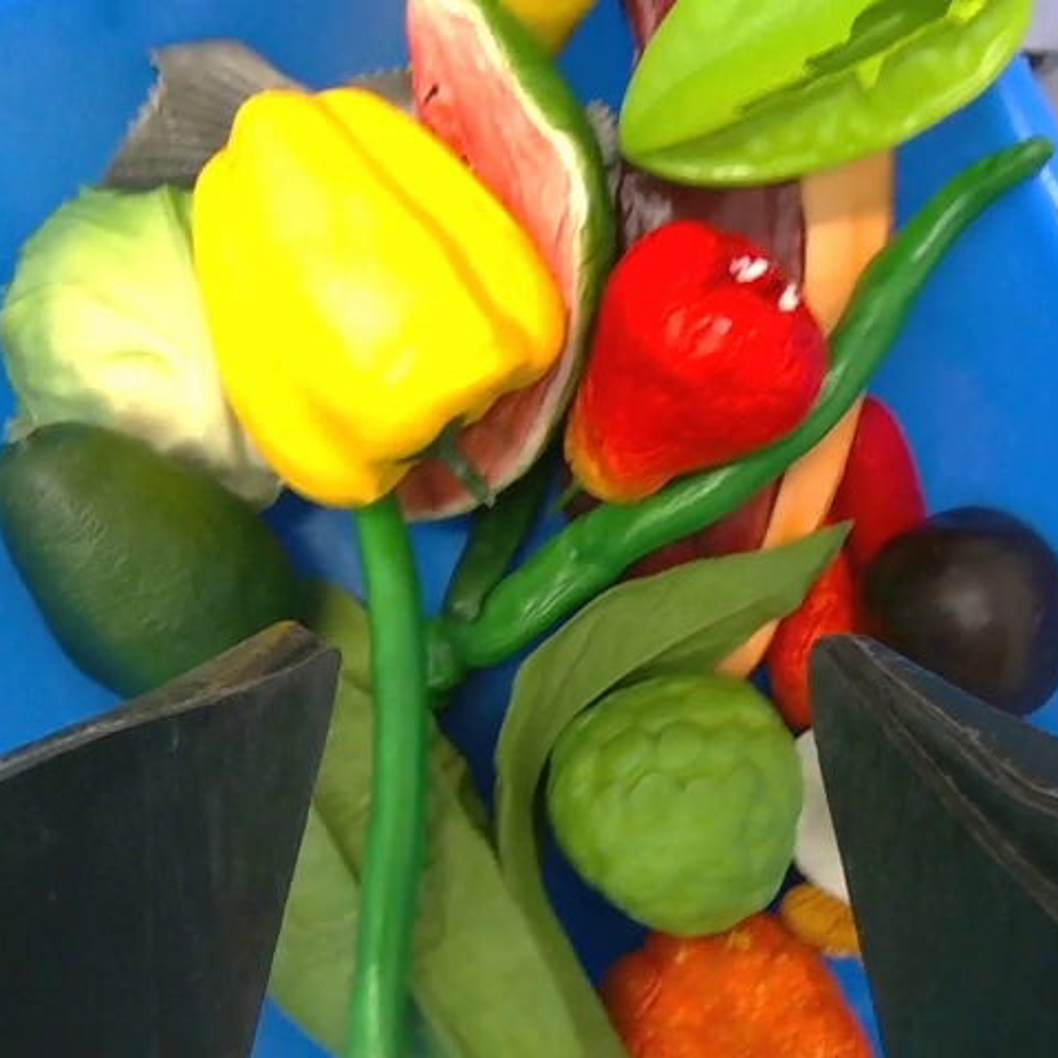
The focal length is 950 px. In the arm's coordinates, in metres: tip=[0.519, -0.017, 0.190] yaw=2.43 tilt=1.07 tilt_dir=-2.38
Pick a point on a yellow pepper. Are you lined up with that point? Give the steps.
Yellow pepper: pixel (380, 292)
Where the gripper would land if lowered straight down: (488, 670)
Offset right in the picture ≈ -0.034 m
Offset up in the picture ≈ 0.074 m
Picture right, in the arm's axes = (cos(yaw), sin(yaw)) = (cos(2.43), sin(2.43)) = (-0.757, 0.653)
Picture up, in the arm's axes = (-sin(yaw), cos(yaw)) = (-0.653, -0.757)
Move = offset right · picture right + offset up · picture up = -0.034 · (-0.757, 0.653) + 0.074 · (-0.653, -0.757) = (-0.023, -0.078) m
New position = tip + move = (0.519, -0.017) + (-0.023, -0.078) = (0.496, -0.095) m
Distance to move = √((-0.023)² + (-0.078)²) = 0.081 m
Lined up (within 0.02 m)? 0.081 ≥ 0.02, so no
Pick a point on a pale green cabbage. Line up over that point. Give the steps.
Pale green cabbage: pixel (100, 325)
Where the gripper would land if lowered straight down: (488, 670)
Offset right in the picture ≈ -0.103 m
Offset up in the picture ≈ 0.081 m
Picture right, in the arm's axes = (cos(yaw), sin(yaw)) = (cos(2.43), sin(2.43)) = (-0.757, 0.653)
Picture up, in the arm's axes = (-sin(yaw), cos(yaw)) = (-0.653, -0.757)
Move = offset right · picture right + offset up · picture up = -0.103 · (-0.757, 0.653) + 0.081 · (-0.653, -0.757) = (0.025, -0.129) m
New position = tip + move = (0.519, -0.017) + (0.025, -0.129) = (0.544, -0.146) m
Distance to move = √(0.025² + (-0.129)²) = 0.131 m
Lined up before moving (within 0.02 m)? 0.131 ≥ 0.02, so no
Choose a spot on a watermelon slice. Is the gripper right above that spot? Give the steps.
Watermelon slice: pixel (497, 104)
Where the gripper would land if lowered straight down: (488, 670)
Offset right in the picture ≈ -0.008 m
Offset up in the picture ≈ 0.138 m
Picture right, in the arm's axes = (cos(yaw), sin(yaw)) = (cos(2.43), sin(2.43)) = (-0.757, 0.653)
Picture up, in the arm's axes = (-sin(yaw), cos(yaw)) = (-0.653, -0.757)
Move = offset right · picture right + offset up · picture up = -0.008 · (-0.757, 0.653) + 0.138 · (-0.653, -0.757) = (-0.084, -0.110) m
New position = tip + move = (0.519, -0.017) + (-0.084, -0.110) = (0.435, -0.127) m
Distance to move = √((-0.084)² + (-0.110)²) = 0.138 m
Lined up (within 0.02 m)? 0.138 ≥ 0.02, so no
